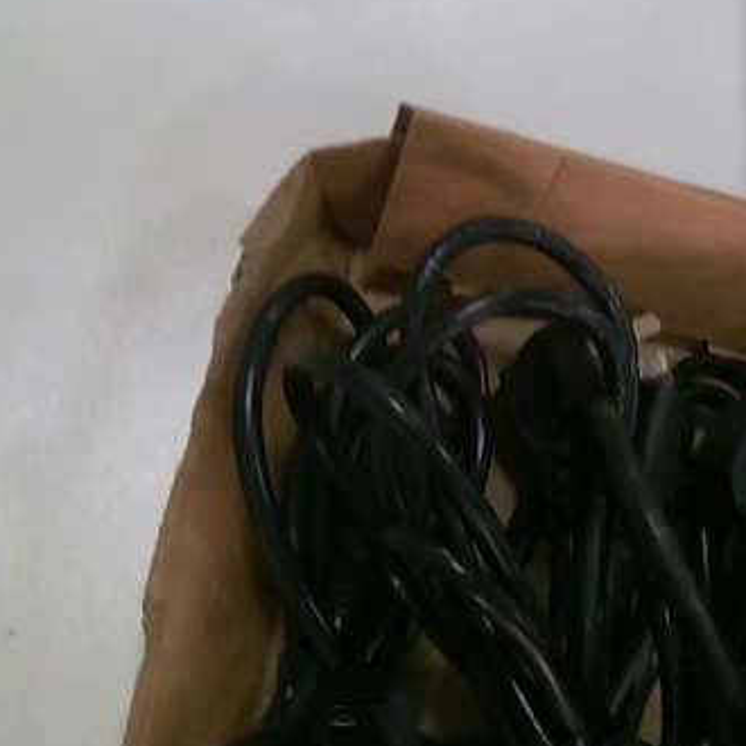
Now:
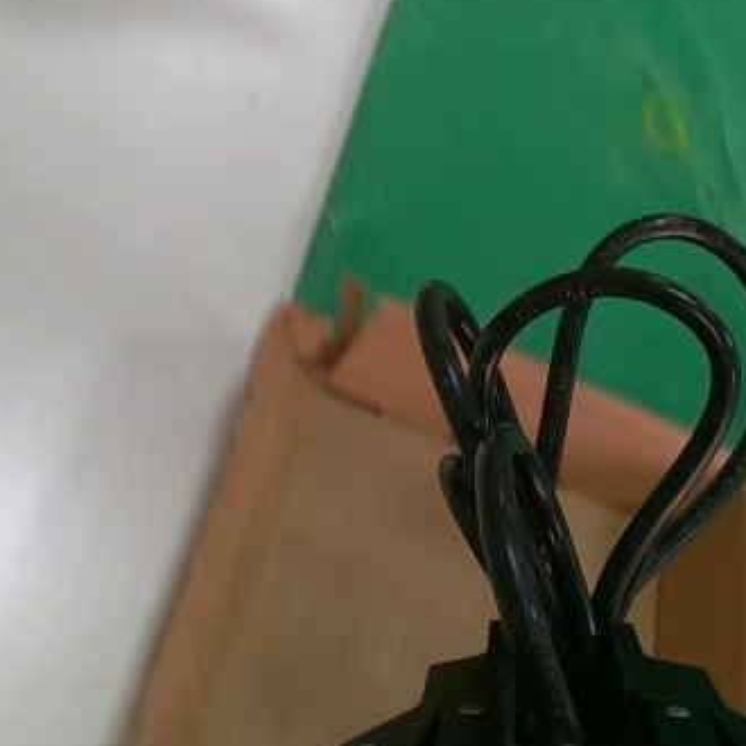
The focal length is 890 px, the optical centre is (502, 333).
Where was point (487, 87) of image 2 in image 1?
out of view
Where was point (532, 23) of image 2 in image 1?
out of view
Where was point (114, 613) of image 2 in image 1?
out of view
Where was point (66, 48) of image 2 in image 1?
out of view
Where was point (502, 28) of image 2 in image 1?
out of view
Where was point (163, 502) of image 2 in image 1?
out of view
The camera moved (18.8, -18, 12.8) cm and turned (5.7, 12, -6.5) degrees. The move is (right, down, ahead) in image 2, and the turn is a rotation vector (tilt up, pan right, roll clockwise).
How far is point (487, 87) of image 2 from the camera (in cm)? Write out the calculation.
Same point in image 1: out of view, so can't triangulate
Depth by eye ≈ 46.1 cm
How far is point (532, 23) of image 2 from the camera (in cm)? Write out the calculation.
Same point in image 1: out of view, so can't triangulate
Depth by eye ≈ 50.0 cm
